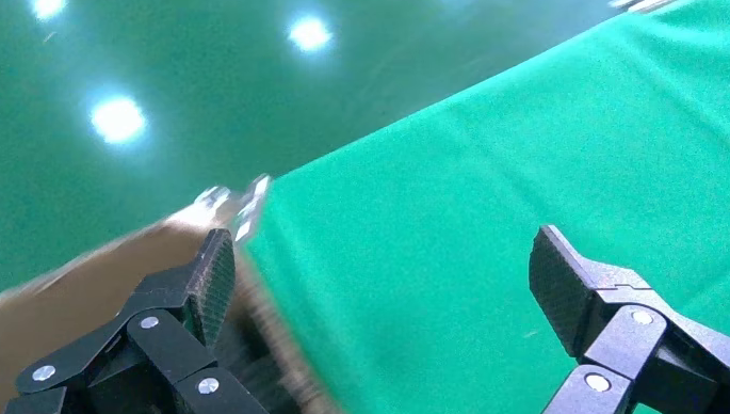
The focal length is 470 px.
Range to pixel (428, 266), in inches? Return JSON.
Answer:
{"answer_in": 18.4}
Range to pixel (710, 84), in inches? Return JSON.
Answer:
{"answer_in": 23.2}
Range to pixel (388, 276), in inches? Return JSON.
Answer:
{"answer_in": 18.1}
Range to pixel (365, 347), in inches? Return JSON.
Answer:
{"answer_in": 17.0}
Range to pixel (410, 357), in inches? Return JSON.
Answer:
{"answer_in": 16.9}
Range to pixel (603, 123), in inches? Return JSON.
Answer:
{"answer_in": 21.9}
